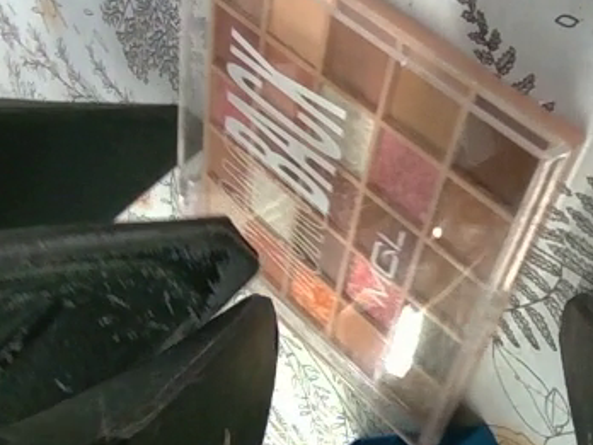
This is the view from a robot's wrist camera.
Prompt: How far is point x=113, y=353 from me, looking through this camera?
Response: It's about 146mm away.

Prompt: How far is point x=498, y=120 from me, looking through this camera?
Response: It's about 141mm away.

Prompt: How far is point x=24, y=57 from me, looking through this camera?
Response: It's about 318mm away.

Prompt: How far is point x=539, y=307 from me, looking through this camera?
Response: It's about 152mm away.

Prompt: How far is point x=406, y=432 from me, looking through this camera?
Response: It's about 207mm away.

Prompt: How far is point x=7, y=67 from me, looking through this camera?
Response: It's about 337mm away.

